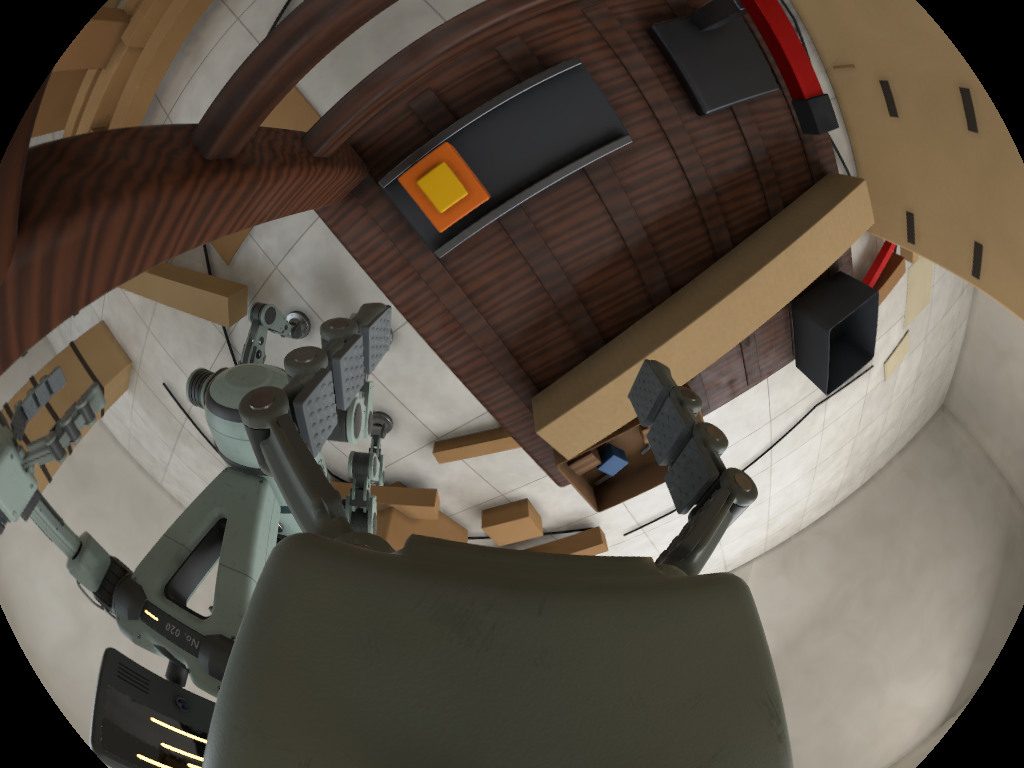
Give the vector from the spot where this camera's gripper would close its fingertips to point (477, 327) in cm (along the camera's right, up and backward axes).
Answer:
(-4.4, 5.3, -24.9)

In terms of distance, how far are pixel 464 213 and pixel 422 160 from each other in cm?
5.7

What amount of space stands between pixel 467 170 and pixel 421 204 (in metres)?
0.05

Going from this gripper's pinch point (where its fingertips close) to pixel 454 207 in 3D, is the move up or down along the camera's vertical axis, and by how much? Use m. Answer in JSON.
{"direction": "up", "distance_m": 0.126}

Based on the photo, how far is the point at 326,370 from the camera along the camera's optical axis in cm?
9.1

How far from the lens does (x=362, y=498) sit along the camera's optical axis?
786 millimetres

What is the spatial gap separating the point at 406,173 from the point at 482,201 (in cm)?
6.6

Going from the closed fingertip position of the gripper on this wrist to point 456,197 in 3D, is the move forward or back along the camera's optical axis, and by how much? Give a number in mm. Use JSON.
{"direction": "forward", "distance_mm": 82}

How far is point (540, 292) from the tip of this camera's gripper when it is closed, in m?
0.25

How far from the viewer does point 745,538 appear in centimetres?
189.5

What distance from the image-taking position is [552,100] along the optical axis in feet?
0.78

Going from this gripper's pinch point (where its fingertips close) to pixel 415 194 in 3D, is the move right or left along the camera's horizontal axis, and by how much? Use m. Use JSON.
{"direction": "left", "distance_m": 0.079}

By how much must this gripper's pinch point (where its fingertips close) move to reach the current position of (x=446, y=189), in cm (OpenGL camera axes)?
(-5.3, 13.6, -7.8)

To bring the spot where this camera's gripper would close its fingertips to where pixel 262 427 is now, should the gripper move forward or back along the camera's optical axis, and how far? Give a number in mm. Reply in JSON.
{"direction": "back", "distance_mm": 80}

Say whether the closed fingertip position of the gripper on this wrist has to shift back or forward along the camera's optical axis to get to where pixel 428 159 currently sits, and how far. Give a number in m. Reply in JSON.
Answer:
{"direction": "forward", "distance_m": 0.066}

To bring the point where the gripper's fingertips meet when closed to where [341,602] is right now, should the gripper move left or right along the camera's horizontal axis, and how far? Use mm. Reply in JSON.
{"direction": "left", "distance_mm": 23}

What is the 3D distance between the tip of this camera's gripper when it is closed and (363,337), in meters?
0.07

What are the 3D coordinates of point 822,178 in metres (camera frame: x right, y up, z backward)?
(0.439, 0.291, -0.263)

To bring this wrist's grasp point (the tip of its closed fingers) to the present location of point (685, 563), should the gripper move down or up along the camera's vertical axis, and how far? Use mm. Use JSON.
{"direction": "down", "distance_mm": 59}

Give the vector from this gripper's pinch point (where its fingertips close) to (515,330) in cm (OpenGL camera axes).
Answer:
(0.2, 5.1, -25.7)
